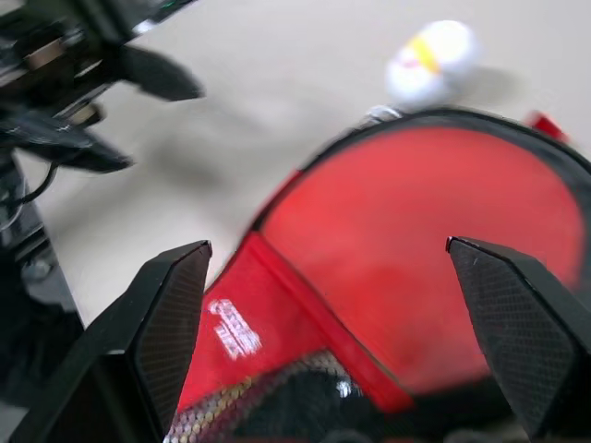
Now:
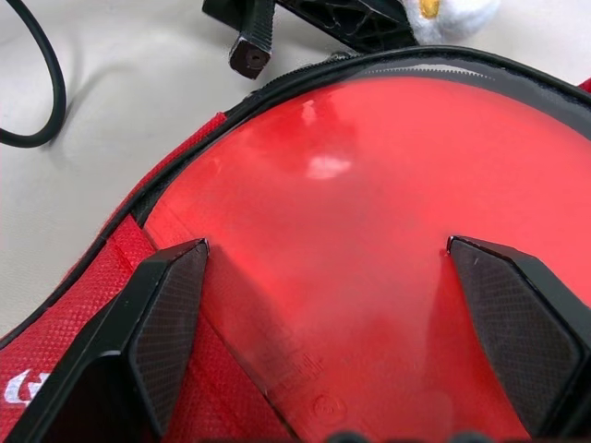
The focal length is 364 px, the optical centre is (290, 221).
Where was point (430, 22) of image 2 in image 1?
[413, 92]
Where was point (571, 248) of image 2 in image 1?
[494, 224]
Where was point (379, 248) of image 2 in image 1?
[375, 236]
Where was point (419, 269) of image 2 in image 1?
[397, 245]
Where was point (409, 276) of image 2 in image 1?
[391, 249]
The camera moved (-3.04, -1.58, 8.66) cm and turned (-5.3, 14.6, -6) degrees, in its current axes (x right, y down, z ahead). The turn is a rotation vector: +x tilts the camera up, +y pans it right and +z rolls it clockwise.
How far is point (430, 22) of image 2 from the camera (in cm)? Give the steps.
Match in image 1: (413, 92)
Lens distortion: small
With the camera's turn undone = (413, 92) rotated by (5.3, -14.6, 6) degrees = (333, 70)
Disparity in x = 333 - 430 = -97 px
Pixels from centre = 333 - 290 = 43 px
Depth = (focal length × move right - pixels from centre × move ahead) / disparity = (364 × (-3.04) - 43 × 8.66) / (-97) = (-1106.56 - 372.38) / (-97) = -1478.94 / (-97) = 15.2 cm
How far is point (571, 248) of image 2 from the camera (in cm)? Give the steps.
Match in image 1: (494, 224)
Lens distortion: small
With the camera's turn undone = (494, 224) rotated by (5.3, -14.6, 6) degrees = (386, 206)
Disparity in x = 386 - 571 = -185 px
Pixels from centre = 386 - 290 = 96 px
Depth = (focal length × move right - pixels from centre × move ahead) / disparity = (364 × (-3.04) - 96 × 8.66) / (-185) = (-1106.56 - 831.36) / (-185) = -1937.92 / (-185) = 10.5 cm
